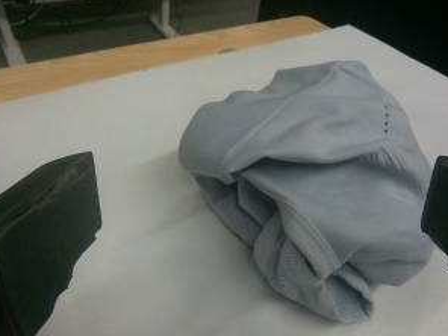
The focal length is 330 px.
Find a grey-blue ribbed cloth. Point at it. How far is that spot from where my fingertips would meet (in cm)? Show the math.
Where the fingertips would meet: at (258, 176), depth ≈ 11.4 cm
Grey-blue ribbed cloth: at (304, 161), depth ≈ 18.1 cm
Forward = object depth − fingertip depth = 18.1 − 11.4 = 6.7 cm
Right of the fingertips ≈ 3.2 cm
Down from the fingertips ≈ -0.4 cm
Straight-line distance = √(forward² + right² + down²) = √(6.7² + 3.2² + (-0.4)²) = 7.4 cm
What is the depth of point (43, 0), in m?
1.791
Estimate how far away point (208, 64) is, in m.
0.417
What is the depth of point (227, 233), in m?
0.244
